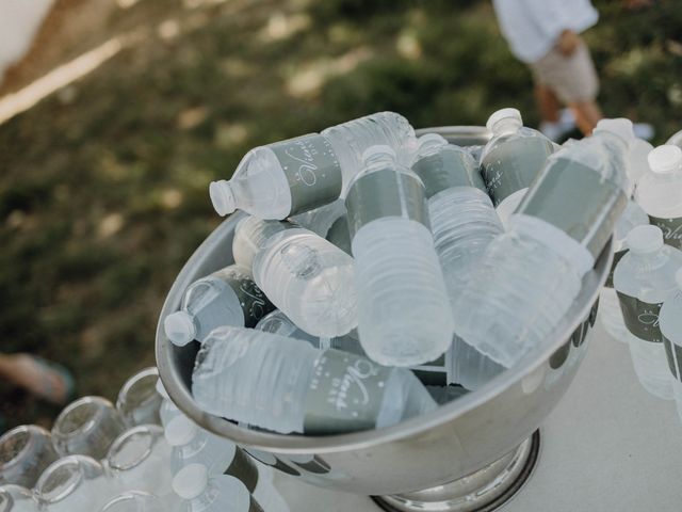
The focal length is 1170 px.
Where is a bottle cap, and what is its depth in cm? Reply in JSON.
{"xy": [617, 129], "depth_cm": 85.7}
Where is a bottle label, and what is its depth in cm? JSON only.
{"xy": [575, 203], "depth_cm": 79.3}
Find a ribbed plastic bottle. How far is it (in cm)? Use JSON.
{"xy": [457, 236], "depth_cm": 87.4}
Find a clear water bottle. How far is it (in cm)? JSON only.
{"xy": [546, 248], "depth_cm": 79.8}
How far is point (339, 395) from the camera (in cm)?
78.9
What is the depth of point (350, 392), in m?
0.790
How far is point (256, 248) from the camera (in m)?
0.948
